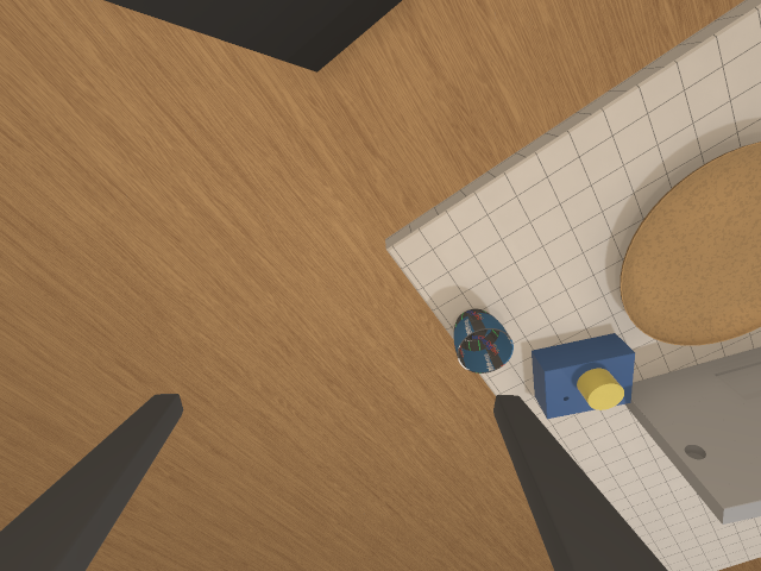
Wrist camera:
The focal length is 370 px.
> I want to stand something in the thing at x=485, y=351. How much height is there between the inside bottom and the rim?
About 0.041 m
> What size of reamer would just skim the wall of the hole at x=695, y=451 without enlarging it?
About 0.015 m
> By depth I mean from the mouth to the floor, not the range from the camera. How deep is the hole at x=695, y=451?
About 0.012 m
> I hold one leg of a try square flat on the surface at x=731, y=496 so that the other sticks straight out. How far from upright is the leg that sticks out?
About 90°
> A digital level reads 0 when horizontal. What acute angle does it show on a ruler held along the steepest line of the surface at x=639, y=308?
About 28°
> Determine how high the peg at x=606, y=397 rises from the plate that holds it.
About 0.022 m
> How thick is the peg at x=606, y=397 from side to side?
About 0.034 m
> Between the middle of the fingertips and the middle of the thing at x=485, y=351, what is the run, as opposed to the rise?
About 0.167 m
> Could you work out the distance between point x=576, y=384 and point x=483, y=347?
About 0.100 m
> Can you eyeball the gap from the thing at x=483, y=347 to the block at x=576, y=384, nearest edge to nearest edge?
About 0.049 m
